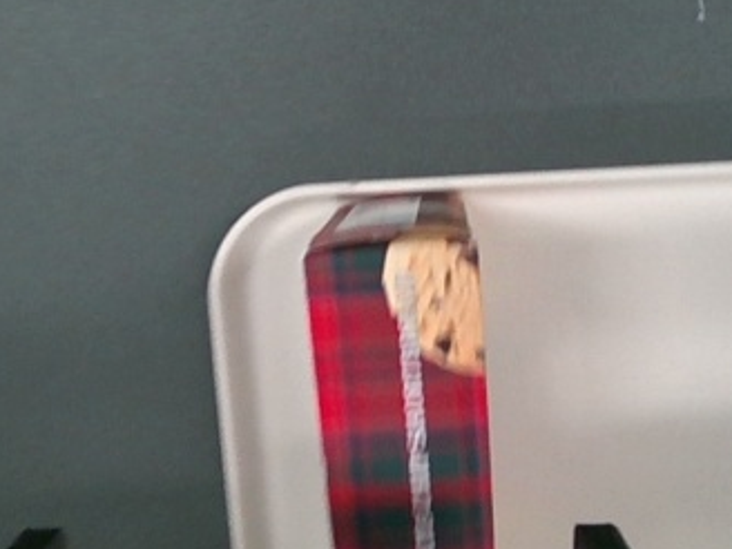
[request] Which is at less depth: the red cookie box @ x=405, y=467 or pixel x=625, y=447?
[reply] red cookie box @ x=405, y=467
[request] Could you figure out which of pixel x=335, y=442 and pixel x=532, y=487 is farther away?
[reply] pixel x=532, y=487
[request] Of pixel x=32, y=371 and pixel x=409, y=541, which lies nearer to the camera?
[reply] pixel x=409, y=541
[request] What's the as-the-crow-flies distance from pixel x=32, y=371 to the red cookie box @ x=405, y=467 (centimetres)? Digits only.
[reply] 13.8
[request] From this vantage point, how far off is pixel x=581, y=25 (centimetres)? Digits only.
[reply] 24.8
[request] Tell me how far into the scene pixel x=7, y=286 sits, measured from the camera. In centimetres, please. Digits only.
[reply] 26.6
